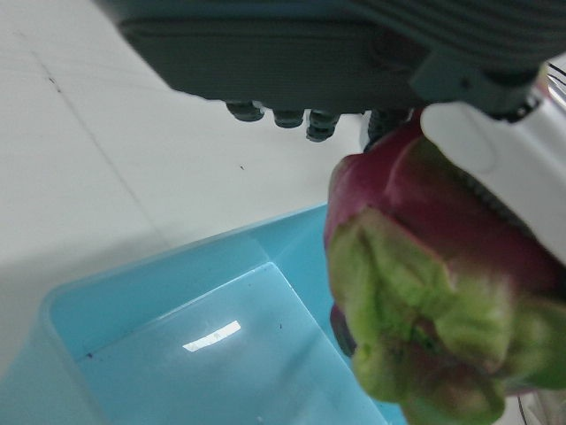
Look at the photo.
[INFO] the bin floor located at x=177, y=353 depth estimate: 30 cm
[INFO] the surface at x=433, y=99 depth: 8 cm
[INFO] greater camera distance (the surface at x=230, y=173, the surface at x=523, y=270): the surface at x=230, y=173
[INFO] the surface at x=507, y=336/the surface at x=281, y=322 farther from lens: the surface at x=281, y=322
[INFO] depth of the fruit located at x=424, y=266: 9 cm
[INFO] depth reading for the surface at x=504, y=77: 7 cm
